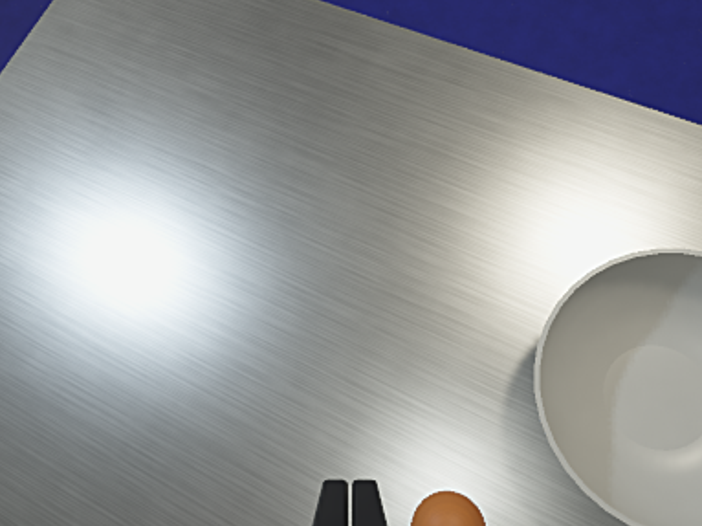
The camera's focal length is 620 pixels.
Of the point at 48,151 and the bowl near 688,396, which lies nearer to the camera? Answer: bowl near 688,396
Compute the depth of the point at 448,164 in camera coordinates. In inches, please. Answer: 17.6
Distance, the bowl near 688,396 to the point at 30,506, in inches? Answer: 16.7
